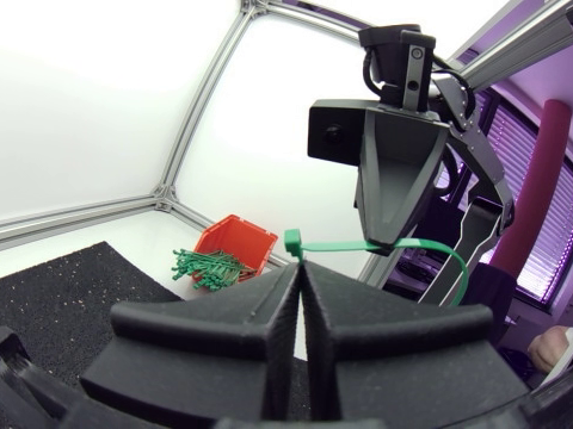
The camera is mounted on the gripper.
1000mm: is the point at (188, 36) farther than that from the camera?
no

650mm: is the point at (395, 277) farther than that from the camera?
yes

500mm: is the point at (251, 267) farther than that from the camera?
yes

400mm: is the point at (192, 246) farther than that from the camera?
yes

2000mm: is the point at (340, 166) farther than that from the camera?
no

